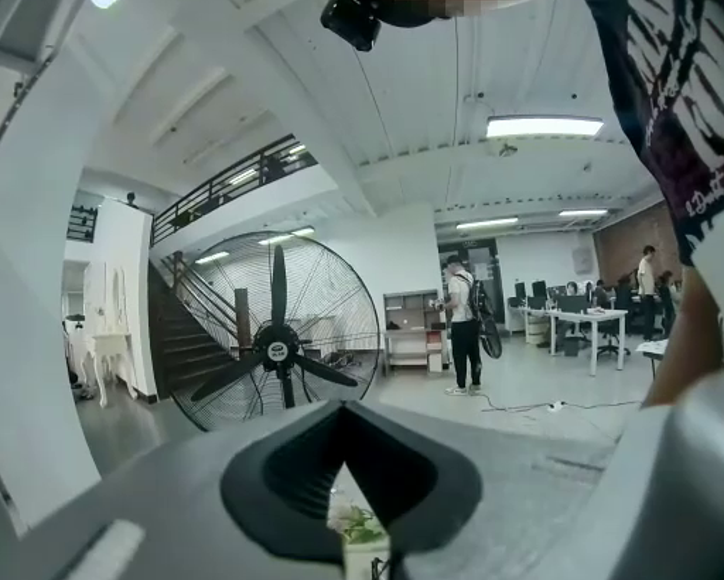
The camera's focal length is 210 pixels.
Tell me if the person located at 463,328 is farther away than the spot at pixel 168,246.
no

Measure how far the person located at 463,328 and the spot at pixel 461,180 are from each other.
2123 mm

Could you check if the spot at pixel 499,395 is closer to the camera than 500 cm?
yes

